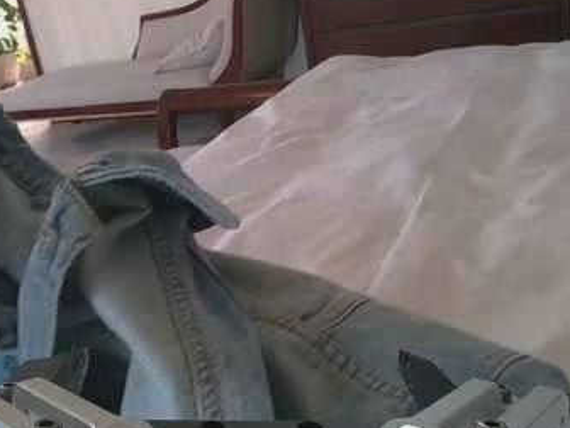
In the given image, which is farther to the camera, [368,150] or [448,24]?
[448,24]

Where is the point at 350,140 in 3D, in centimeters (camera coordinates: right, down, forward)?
(10.2, -11.9, 108.8)

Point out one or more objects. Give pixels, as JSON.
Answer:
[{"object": "jacket", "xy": [104, 259]}]

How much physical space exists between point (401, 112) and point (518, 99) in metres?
0.190

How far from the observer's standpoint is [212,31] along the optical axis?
3.255m

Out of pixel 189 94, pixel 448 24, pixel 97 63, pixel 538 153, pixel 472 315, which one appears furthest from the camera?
pixel 97 63

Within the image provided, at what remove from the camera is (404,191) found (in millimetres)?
848

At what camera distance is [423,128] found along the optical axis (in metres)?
1.053

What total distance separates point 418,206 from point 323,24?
259.6cm

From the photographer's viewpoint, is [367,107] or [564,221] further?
[367,107]

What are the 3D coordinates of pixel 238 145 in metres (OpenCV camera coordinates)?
(-0.082, -0.119, 1.145)

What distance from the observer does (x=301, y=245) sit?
75.8 cm

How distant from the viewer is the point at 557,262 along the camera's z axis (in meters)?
0.649

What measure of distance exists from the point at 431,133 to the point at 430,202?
0.247m

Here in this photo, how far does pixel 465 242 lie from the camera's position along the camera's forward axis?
714mm

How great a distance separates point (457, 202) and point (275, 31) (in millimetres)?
2857

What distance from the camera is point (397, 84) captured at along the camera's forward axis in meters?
1.368

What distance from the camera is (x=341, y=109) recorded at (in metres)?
1.281
